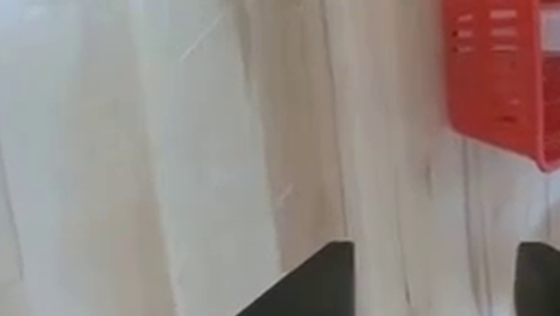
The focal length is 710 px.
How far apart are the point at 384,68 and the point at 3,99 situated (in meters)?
0.149

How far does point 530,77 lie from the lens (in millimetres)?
264

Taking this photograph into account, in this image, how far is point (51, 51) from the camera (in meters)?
0.210

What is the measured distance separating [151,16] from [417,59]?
125mm

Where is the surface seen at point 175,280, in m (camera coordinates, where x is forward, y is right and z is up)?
(0.241, -0.034, -0.040)

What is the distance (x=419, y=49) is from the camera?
0.302m

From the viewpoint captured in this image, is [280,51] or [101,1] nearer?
[101,1]

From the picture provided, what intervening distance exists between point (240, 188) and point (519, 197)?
176mm

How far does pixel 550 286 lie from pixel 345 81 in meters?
0.197

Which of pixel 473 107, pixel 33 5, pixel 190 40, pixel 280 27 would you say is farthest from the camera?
pixel 473 107

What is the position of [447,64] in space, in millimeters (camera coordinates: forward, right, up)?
(311, 76, 42)

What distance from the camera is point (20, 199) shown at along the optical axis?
208mm

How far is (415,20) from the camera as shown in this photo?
0.984 ft

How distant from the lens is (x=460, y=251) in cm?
33.3

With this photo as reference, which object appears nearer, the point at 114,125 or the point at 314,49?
the point at 114,125

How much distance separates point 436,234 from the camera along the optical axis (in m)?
0.320

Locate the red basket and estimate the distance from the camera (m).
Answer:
[495, 29], 0.278 m

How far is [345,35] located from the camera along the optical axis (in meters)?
0.276
